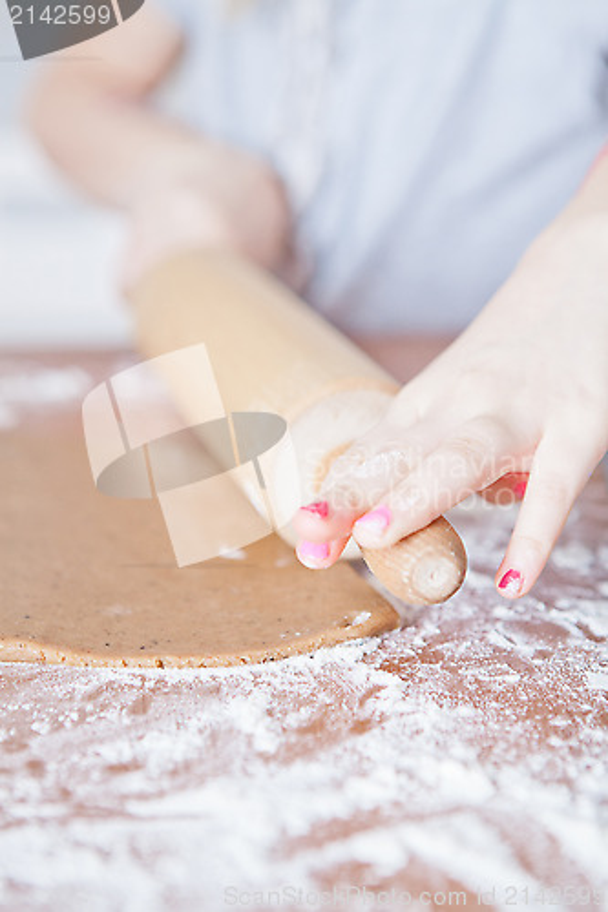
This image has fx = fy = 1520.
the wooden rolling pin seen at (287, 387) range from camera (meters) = 0.68
